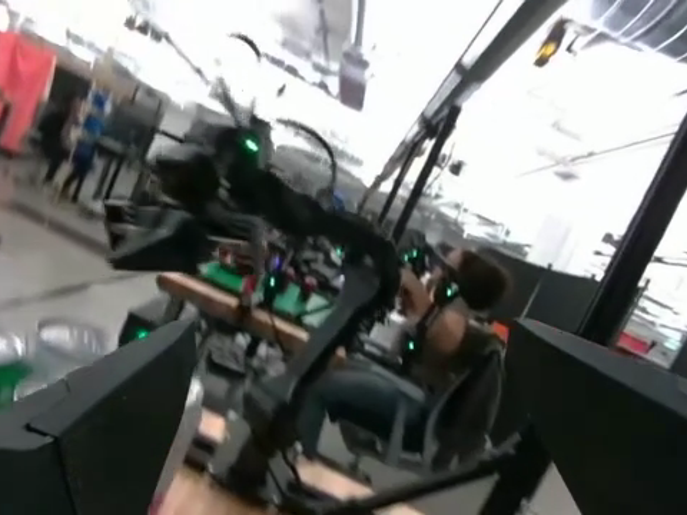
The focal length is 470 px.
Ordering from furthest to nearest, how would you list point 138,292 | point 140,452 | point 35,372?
point 138,292, point 35,372, point 140,452

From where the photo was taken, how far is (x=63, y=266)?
3.530m

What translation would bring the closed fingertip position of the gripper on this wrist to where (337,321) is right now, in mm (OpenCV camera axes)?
(-14, 82, 632)

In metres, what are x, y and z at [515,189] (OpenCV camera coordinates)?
(1.773, -0.702, 4.916)

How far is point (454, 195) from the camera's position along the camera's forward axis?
4936 mm

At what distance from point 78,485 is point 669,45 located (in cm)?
277.8

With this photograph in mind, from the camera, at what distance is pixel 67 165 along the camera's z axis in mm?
4923

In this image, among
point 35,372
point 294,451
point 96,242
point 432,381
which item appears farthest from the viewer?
point 96,242

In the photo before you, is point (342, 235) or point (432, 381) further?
point (432, 381)

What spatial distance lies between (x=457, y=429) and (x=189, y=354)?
2.145 meters

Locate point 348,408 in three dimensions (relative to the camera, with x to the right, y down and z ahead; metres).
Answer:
(0.018, 0.648, 1.987)

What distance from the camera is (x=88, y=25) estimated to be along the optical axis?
4.704m

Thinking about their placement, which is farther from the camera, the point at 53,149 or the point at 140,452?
the point at 53,149

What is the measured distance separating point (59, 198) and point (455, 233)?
172.89 inches

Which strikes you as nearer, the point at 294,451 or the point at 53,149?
the point at 294,451

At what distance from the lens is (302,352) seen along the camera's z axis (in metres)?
0.739

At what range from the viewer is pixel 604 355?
0.086 m

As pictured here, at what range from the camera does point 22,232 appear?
3816mm

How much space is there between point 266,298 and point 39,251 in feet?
9.084

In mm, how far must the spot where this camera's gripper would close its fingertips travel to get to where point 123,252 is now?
335

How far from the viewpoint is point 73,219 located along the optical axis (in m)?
4.859

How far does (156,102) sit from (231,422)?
502.5cm

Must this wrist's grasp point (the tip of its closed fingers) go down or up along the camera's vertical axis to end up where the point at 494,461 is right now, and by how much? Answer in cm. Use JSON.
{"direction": "down", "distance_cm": 28.5}

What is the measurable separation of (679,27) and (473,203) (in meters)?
2.909

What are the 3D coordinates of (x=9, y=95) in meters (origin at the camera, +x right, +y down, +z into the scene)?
(-3.530, -1.717, 4.642)

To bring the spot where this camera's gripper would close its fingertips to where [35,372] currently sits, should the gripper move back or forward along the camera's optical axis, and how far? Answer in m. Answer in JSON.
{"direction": "forward", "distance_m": 0.144}

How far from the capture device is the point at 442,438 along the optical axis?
204.6 cm
